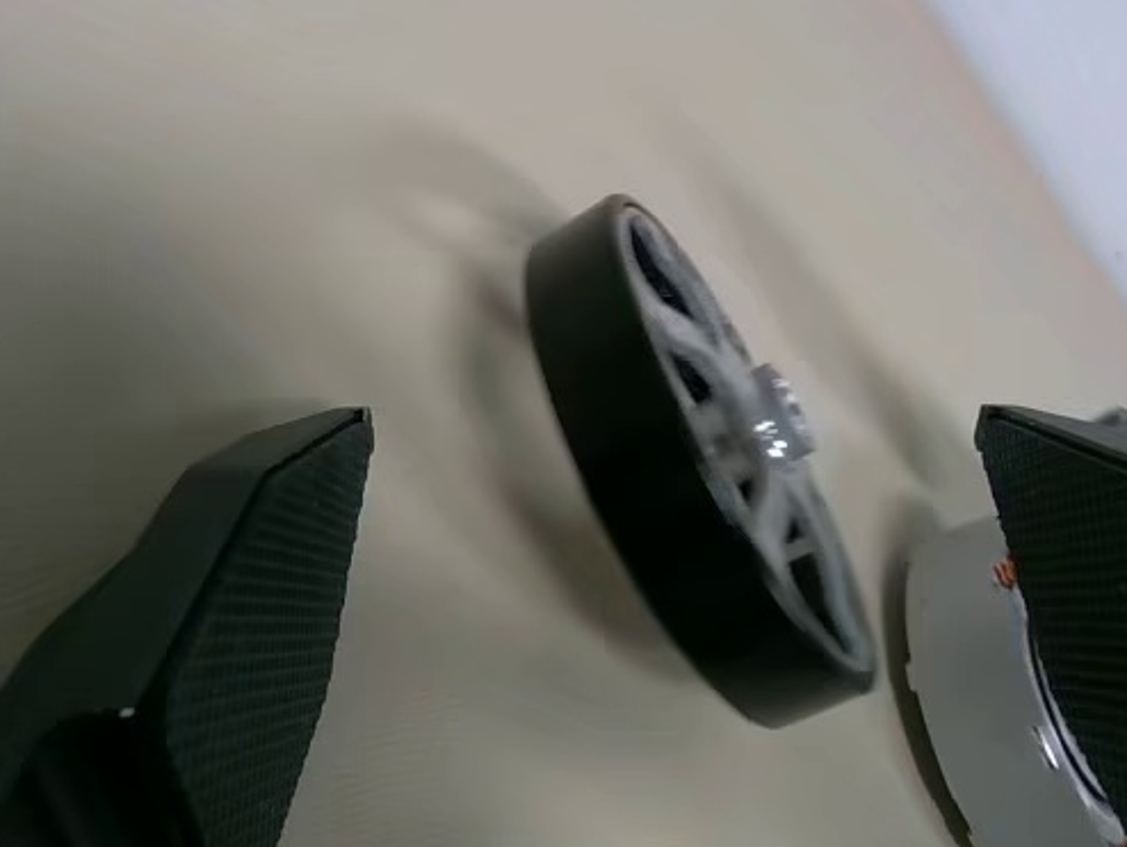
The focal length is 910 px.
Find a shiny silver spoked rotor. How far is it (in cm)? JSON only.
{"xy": [710, 466], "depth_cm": 10.7}
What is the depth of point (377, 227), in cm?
13.9
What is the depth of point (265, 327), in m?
0.116
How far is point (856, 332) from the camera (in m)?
0.265
